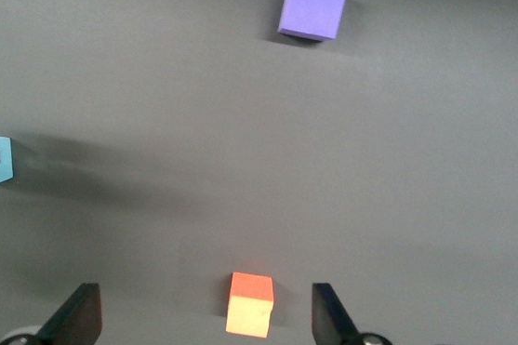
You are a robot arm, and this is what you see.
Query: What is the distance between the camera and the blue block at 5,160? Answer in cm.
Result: Roughly 51.9 cm from the viewpoint.
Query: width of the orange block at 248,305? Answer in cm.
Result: Just about 6.3 cm.
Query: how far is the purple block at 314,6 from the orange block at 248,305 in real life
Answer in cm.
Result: It comes to 39.6 cm.
